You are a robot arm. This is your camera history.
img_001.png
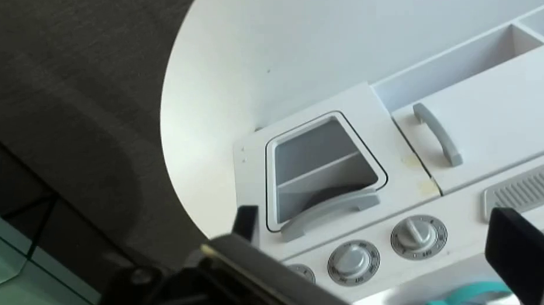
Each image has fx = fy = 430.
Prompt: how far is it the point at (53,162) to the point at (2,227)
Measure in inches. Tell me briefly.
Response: My estimate is 12.6 inches.

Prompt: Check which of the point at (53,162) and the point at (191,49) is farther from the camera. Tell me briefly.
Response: It would be the point at (53,162).

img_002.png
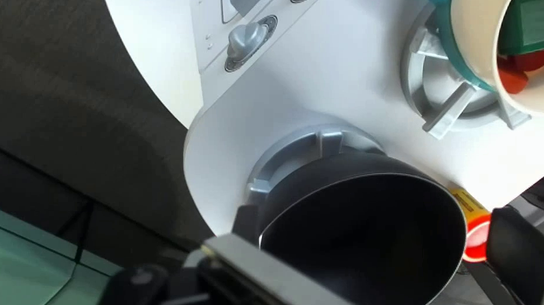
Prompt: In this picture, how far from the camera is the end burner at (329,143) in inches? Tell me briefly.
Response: I'd estimate 12.7 inches.

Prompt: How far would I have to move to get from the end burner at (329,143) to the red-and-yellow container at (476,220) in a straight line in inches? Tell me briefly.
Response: Close to 6.3 inches.

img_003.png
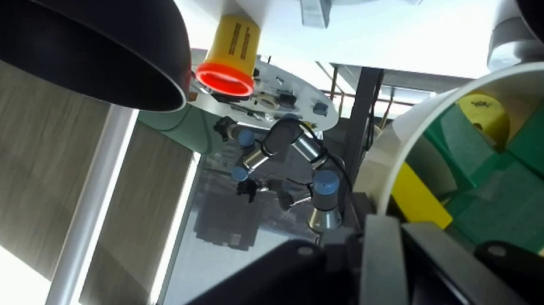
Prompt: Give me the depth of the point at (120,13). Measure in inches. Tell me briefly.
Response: Its depth is about 9.7 inches.

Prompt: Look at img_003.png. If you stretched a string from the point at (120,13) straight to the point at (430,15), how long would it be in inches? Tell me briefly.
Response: They're about 7.8 inches apart.

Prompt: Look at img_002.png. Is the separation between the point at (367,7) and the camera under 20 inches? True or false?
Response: True

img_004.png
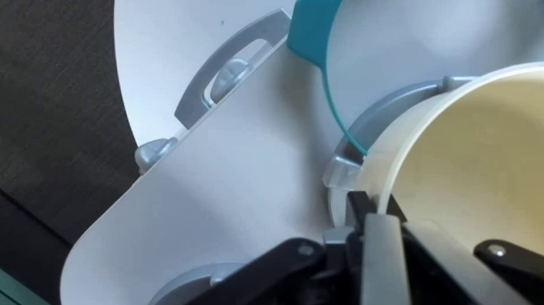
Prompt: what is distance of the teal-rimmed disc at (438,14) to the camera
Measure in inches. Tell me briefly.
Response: It's roughly 8.8 inches from the lens.

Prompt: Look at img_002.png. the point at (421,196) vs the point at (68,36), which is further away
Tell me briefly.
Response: The point at (68,36), it's more distant.

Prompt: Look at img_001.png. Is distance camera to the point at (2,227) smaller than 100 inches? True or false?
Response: True

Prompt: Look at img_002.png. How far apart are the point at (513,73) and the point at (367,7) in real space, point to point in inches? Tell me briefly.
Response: Roughly 4.3 inches.

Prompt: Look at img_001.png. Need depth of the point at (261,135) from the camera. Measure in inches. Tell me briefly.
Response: Roughly 29.6 inches.

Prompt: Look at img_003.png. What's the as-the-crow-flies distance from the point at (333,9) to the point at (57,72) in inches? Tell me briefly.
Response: Around 9.2 inches.

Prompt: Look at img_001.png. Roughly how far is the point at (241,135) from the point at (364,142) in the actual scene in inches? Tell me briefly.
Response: Roughly 10.9 inches in a straight line.

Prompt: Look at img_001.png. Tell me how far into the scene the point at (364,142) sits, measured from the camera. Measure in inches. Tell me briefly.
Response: Looks like 23.5 inches.

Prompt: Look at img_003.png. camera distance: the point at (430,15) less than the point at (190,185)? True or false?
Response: True

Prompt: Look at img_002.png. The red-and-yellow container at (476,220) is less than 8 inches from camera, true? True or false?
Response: False

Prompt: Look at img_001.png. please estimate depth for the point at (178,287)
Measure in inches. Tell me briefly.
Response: I'd say 4.3 inches.

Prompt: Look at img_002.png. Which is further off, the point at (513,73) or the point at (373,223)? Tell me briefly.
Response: The point at (373,223) is farther.

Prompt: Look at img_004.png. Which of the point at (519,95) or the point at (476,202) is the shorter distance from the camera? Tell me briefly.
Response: I'd say the point at (519,95).

